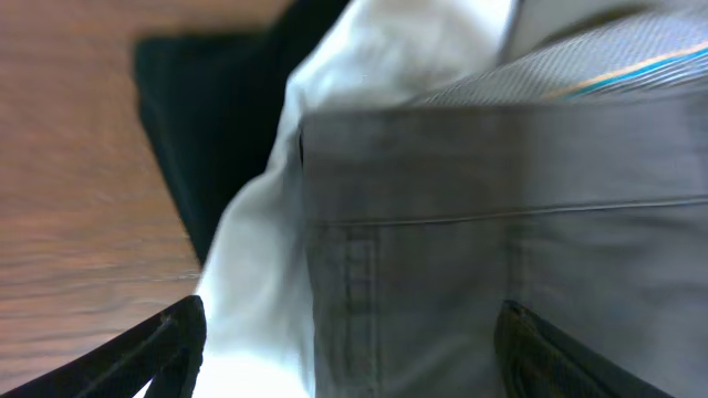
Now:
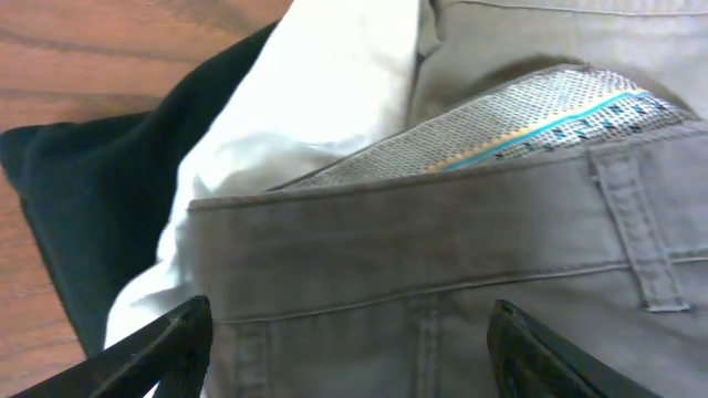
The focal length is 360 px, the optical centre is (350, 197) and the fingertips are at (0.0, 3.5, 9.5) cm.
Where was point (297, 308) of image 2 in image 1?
[405, 216]
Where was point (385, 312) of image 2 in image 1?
[485, 227]
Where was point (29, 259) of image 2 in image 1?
[144, 161]
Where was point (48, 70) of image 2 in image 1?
out of view
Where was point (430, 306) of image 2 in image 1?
[526, 227]
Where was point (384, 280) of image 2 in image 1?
[489, 198]
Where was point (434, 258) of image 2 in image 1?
[536, 181]
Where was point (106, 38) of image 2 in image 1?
out of view
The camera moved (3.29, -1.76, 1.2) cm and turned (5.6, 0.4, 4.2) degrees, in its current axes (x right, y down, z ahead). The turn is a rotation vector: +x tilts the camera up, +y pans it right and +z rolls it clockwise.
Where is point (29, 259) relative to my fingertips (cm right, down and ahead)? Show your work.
Match in image 1: (144, 161)
Lens distortion: small
Corrected for the turn = (144, 161) rotated by (-5.6, -0.4, -4.2) degrees = (140, 211)
Disparity in x = 140 - 29 = 111 px
Pixels from centre = 140 - 350 = -210 px
Depth = (focal length · move right - pixels from centre · move ahead) / disparity = (360 · 3.29 - (-210) · 1.2) / 111 = (1184.4 - (-252)) / 111 = 1436.4 / 111 = 12.9 cm
Right of the camera ≈ -11.7 cm
Down from the camera ≈ 2.2 cm
Offset = (right, down, depth) - fingertips = (-11.7, 2.2, 12.9) - (0.0, 3.5, 9.5) = (-11.7, -1.3, 3.4) cm
Between the fingers? no
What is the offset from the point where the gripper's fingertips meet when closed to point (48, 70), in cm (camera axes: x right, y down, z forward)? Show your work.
Match in image 1: out of view, so can't triangulate
Depth by eye ≈ 14.3 cm
Right of the camera ≈ -12.2 cm
Down from the camera ≈ -5.1 cm
Offset = (right, down, depth) - fingertips = (-12.2, -5.1, 14.3) - (0.0, 3.5, 9.5) = (-12.2, -8.6, 4.8) cm
Between the fingers? no
